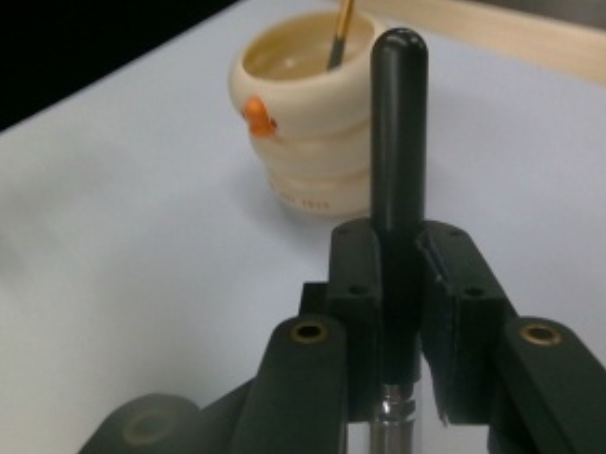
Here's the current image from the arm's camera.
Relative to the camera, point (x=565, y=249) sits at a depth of 24.2 cm.
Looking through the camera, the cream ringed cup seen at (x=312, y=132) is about 25.1 cm away.
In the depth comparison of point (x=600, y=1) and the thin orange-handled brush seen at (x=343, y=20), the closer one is the thin orange-handled brush seen at (x=343, y=20).
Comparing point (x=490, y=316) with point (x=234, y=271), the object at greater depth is point (x=234, y=271).
